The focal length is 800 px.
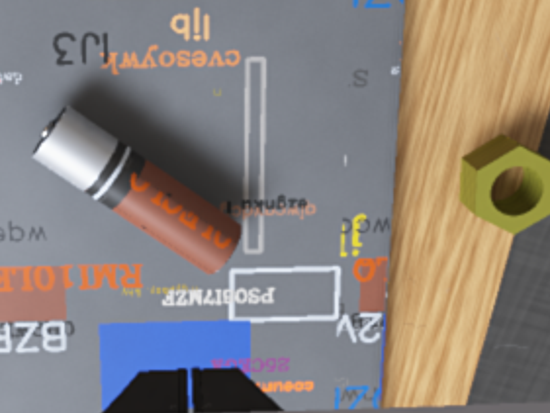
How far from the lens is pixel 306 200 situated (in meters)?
0.259

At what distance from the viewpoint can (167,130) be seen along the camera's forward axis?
0.799 feet

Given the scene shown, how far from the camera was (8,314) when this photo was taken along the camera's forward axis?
0.258 meters

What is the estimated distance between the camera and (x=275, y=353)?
0.278m

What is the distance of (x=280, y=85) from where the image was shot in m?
0.244

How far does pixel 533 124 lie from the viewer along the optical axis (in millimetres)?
271

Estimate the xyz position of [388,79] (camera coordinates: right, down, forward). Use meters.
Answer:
(0.034, -0.039, 0.248)

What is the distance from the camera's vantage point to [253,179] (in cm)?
25.4

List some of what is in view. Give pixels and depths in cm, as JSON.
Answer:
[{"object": "book", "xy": [179, 44], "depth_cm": 23.4}, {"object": "battery", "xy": [137, 190], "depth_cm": 23.0}, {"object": "nut", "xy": [527, 194], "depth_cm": 27.3}]

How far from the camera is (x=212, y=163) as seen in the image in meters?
0.250
